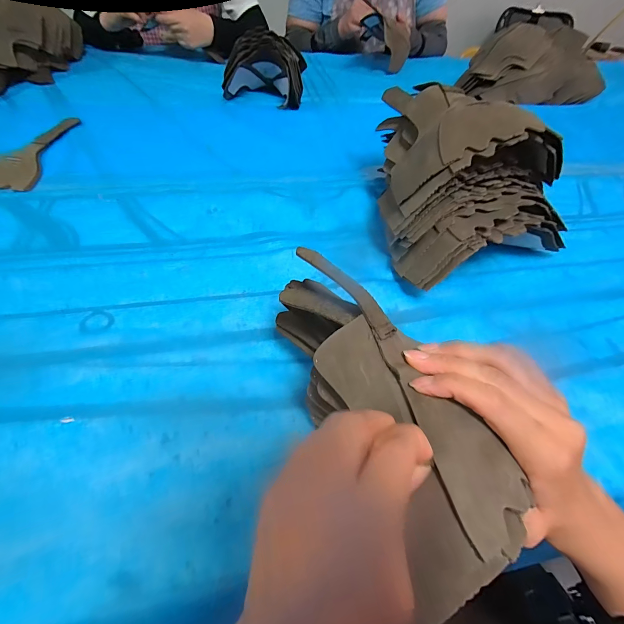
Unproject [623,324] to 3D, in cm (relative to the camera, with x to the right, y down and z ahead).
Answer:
(34.2, 1.3, 34.5)

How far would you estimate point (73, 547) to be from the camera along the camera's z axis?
19.8 centimetres

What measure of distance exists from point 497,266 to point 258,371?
317 millimetres

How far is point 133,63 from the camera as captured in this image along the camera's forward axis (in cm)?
72.5

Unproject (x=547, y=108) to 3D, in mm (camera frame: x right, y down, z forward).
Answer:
(513, -443, 685)

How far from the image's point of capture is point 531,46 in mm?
635

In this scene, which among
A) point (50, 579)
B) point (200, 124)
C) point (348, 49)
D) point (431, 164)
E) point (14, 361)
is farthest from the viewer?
point (348, 49)

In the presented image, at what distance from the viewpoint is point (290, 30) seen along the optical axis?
0.962 m

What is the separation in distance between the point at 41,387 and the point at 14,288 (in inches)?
5.26

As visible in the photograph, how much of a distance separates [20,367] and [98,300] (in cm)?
8.4

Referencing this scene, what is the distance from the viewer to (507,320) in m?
0.339

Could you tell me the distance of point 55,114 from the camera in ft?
1.819

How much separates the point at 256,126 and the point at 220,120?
0.068 meters

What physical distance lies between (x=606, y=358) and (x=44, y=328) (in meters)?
0.543

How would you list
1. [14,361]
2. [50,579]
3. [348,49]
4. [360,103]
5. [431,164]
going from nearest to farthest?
1. [50,579]
2. [14,361]
3. [431,164]
4. [360,103]
5. [348,49]

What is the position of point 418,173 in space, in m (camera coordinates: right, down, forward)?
(0.111, -0.145, 0.329)

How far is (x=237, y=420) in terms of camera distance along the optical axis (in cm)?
25.6

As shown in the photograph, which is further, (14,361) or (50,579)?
(14,361)

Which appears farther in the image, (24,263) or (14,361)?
(24,263)

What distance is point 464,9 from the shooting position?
4.983 ft

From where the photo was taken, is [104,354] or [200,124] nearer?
[104,354]

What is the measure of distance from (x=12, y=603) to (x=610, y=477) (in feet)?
1.376

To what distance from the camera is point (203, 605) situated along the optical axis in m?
0.188
